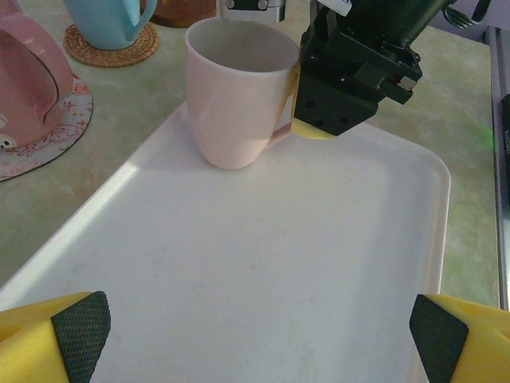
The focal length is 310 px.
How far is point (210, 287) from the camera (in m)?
0.226
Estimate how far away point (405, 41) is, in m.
0.182
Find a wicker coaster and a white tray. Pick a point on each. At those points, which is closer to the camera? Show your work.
Wicker coaster: pixel (114, 58), depth ≈ 35.5 cm
White tray: pixel (239, 271), depth ≈ 23.5 cm
Comparison: 23.5 < 35.5
Closer: white tray
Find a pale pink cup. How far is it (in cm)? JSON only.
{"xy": [235, 92], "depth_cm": 20.5}
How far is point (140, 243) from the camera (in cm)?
23.7
